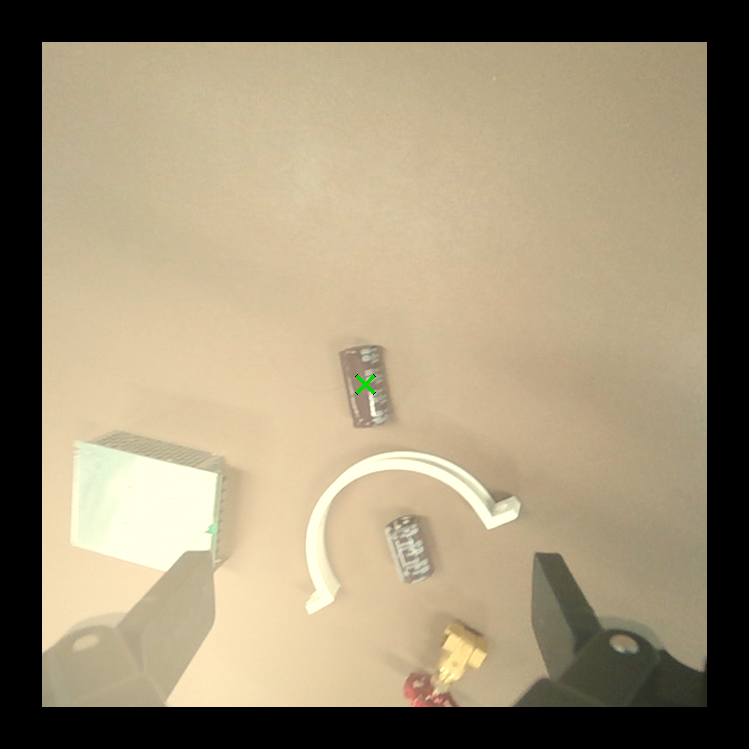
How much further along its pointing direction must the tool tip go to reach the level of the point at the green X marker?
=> 25.2 cm
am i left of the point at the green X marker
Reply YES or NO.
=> NO
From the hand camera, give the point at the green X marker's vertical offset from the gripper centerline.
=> up 3.5 cm
